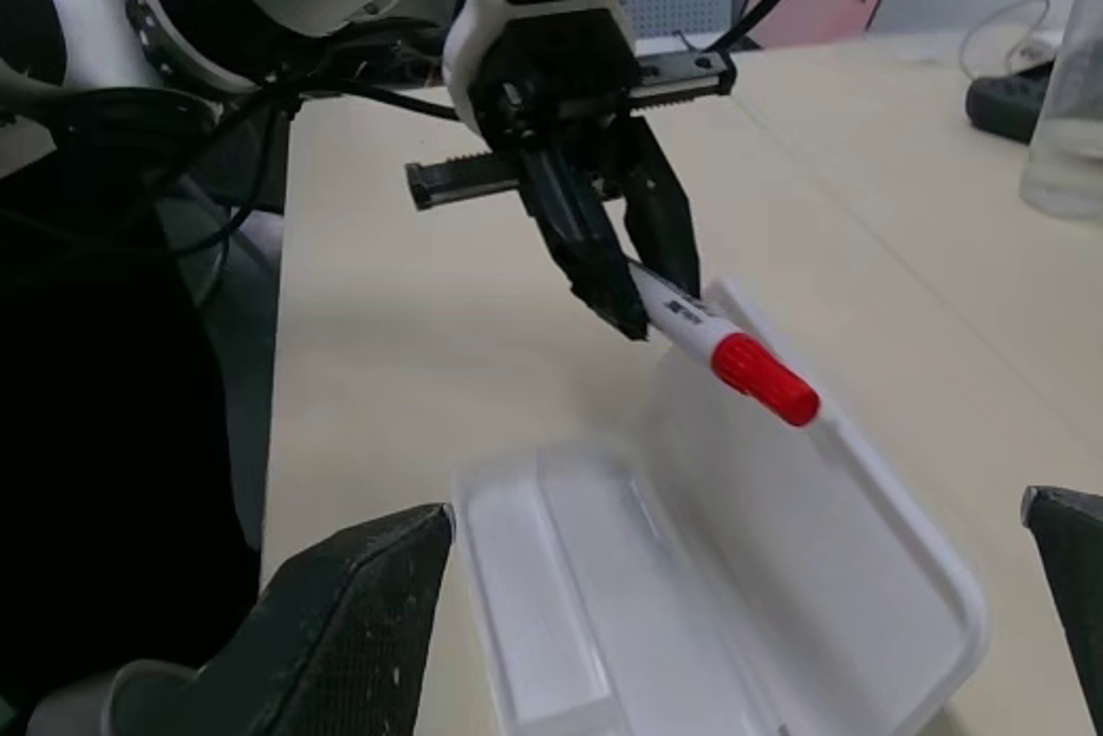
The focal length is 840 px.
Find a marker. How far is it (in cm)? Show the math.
Position in the image: (707, 338)
Edges: (641, 295), (818, 413)
Apparent span = sqrt((818 - 641)^2 + (413 - 295)^2) = 213 px
True span ≈ 6.4 cm
Depth = focal length * true span / apparent span = 840 * 6.4 / 213 = 25.2 cm
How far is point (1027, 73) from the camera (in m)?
0.712
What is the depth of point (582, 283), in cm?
25.1
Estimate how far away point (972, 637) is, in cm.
22.0
